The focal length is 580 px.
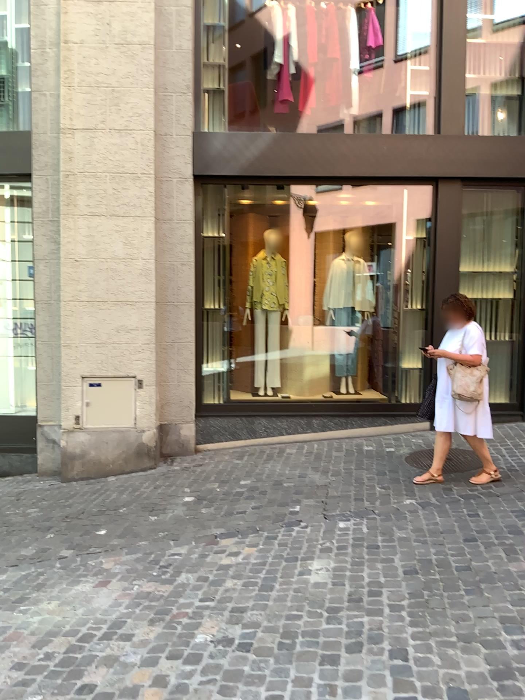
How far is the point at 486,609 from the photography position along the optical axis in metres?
2.84

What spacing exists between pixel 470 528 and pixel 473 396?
1.20 metres

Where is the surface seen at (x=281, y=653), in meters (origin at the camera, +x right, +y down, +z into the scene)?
(0.08, 1.36, 2.59)

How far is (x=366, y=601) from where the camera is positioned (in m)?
3.00

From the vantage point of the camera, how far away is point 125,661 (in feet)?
8.71

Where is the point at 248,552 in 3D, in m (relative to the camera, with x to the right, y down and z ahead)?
(-0.10, 1.33, 3.80)

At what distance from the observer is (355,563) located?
137 inches

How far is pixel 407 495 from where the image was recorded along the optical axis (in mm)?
4727

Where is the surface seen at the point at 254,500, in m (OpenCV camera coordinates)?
(-0.08, 1.28, 4.89)

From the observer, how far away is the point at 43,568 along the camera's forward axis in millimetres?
3904

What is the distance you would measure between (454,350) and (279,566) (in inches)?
88.6

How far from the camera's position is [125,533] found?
4.42m

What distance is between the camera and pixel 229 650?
2.66m

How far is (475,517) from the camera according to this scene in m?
4.13
